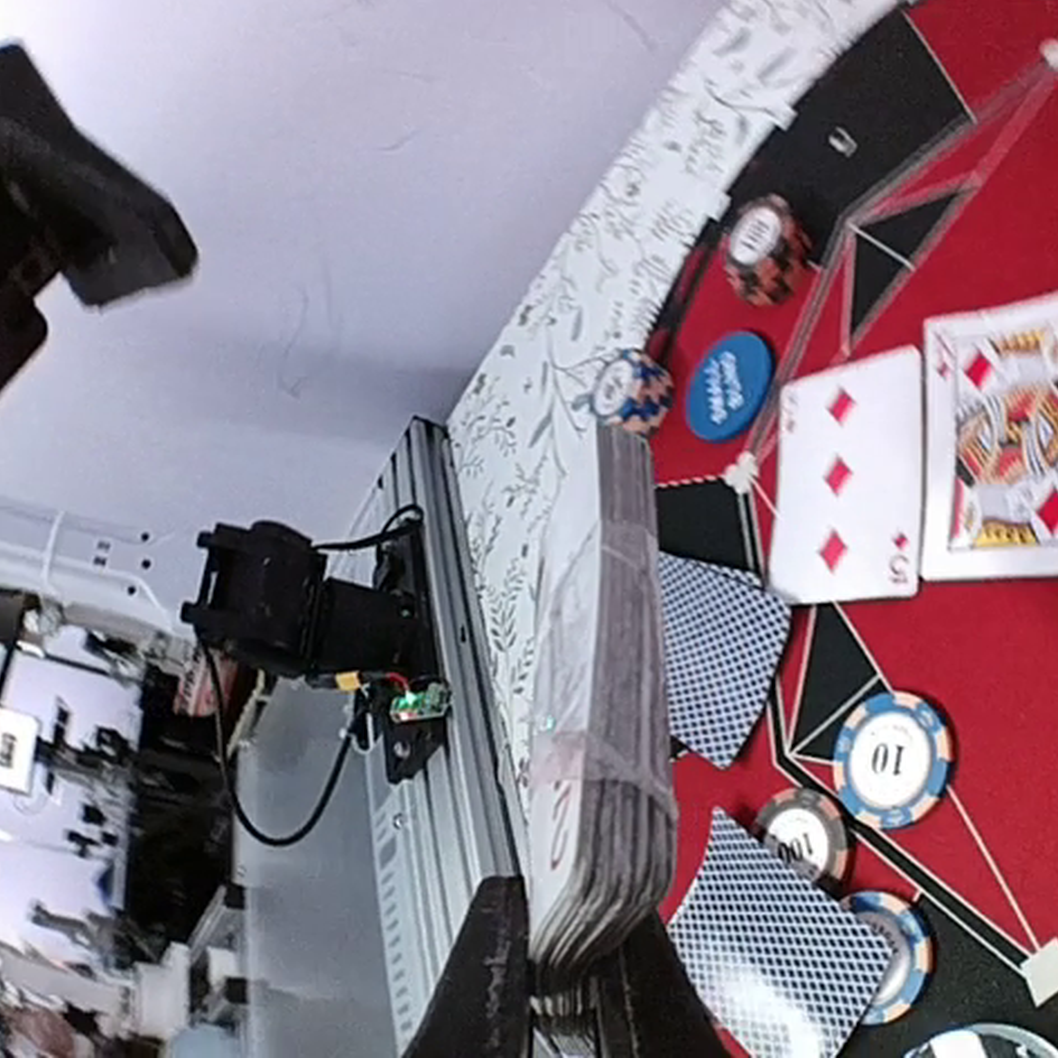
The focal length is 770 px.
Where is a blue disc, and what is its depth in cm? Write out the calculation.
Location: (727, 391)
Edge pixels: (704, 437), (755, 335)
Apparent span = sqrt((755 - 704)^2 + (437 - 335)^2) = 114 px
True span ≈ 4.8 cm
Distance = focal length * true span / apparent span = 770 * 4.8 / 114 = 32.4 cm
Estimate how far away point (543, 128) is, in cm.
51.8
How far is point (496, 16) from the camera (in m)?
0.456
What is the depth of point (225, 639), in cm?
42.4
